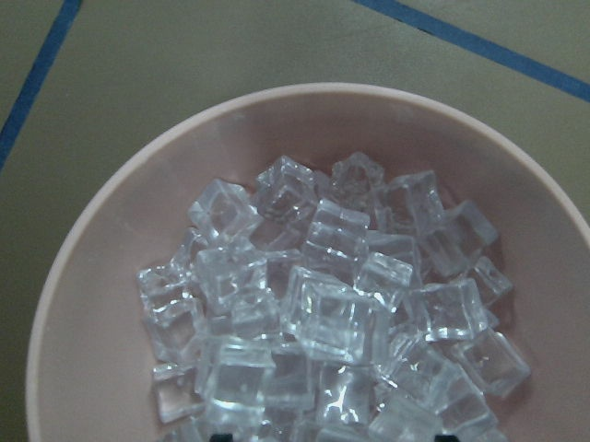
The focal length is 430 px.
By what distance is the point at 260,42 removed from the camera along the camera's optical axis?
0.802 ft

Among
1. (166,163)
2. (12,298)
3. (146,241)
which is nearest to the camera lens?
(166,163)

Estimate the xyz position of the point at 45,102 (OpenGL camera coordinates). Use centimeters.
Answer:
(-14.1, 6.6, -23.9)

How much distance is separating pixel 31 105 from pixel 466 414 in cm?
27.0

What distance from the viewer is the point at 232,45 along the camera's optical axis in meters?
0.244

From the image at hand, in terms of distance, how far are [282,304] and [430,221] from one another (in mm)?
73

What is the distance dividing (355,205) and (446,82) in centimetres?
10.9

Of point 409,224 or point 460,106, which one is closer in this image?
point 409,224

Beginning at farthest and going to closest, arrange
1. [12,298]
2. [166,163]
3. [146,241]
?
[12,298] → [146,241] → [166,163]

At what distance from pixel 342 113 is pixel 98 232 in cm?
9.7

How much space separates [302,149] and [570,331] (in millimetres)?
128

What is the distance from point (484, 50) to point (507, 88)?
26 millimetres

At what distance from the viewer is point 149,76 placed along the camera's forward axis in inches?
9.51

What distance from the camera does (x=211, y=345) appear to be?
0.574 feet

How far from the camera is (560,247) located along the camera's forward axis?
0.156 meters

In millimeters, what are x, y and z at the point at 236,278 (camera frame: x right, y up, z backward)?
(-26, -26, -185)

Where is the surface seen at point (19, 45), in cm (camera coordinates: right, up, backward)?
(-15.7, 9.9, -24.0)

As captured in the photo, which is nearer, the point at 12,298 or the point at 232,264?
the point at 232,264

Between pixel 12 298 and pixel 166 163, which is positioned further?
pixel 12 298

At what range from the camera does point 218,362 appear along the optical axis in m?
0.166

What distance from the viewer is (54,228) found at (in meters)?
0.236

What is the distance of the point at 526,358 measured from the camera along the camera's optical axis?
7.31 inches

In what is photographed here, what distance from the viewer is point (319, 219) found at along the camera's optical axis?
0.190 metres
